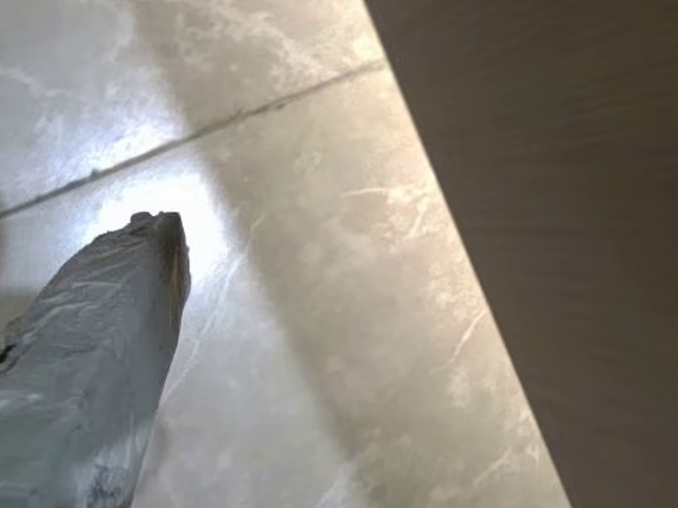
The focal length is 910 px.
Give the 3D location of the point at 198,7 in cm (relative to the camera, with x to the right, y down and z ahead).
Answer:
(-8.6, -15.4, 59.1)

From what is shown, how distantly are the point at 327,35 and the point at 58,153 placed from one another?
0.185 meters

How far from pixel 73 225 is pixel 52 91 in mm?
80

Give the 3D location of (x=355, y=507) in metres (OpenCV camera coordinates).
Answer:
(0.013, 0.178, 0.633)

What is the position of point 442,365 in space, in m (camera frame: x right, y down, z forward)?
(0.075, 0.080, 0.645)

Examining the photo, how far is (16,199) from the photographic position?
56.8 centimetres

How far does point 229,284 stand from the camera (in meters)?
0.601

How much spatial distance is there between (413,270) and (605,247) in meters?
0.318

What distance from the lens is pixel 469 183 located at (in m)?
0.400

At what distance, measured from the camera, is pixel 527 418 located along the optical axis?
0.669m

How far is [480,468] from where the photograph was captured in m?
0.659

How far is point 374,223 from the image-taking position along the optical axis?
62.6cm

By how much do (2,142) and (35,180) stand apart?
2.8cm

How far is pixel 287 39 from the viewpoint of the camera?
0.606 metres

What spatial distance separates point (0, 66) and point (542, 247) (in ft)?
1.175

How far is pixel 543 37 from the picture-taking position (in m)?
0.302

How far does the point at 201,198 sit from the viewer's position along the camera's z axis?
59.6cm
